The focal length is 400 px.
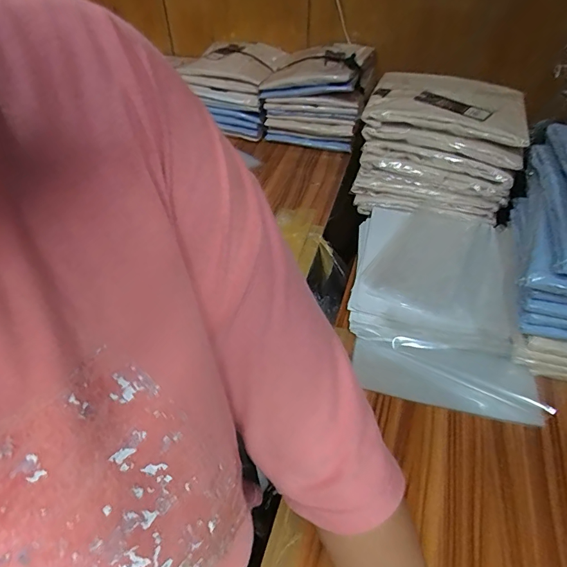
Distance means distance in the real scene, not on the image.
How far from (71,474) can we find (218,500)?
7.3 centimetres

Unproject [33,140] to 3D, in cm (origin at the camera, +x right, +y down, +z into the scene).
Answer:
(-8.8, -5.0, 14.2)

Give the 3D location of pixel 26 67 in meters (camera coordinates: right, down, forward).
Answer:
(-0.090, -0.076, 0.142)

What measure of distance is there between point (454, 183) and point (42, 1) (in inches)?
26.41

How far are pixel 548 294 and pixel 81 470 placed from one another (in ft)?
1.629

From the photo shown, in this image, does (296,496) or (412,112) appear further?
(412,112)

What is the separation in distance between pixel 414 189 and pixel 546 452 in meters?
0.452

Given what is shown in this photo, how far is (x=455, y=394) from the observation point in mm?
525

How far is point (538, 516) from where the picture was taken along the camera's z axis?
0.413 m

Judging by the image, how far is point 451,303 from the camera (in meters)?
0.581

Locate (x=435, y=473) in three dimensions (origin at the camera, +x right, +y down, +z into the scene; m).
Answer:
(0.170, 0.212, 0.452)

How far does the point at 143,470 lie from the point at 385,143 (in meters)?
0.654

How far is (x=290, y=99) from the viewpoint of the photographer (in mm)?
918

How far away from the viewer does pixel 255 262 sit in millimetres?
204

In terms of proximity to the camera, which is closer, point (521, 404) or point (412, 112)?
point (521, 404)

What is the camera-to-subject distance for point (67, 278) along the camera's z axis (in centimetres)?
14.6

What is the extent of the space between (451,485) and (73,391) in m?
0.436

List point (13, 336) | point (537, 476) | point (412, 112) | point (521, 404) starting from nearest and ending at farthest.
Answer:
point (13, 336)
point (537, 476)
point (521, 404)
point (412, 112)

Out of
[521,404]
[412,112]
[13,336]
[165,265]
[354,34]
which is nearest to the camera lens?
[13,336]

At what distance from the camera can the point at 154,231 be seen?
161 mm

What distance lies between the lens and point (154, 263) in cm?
16.3

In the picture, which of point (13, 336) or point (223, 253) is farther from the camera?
point (223, 253)

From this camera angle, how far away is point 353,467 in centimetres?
24.9
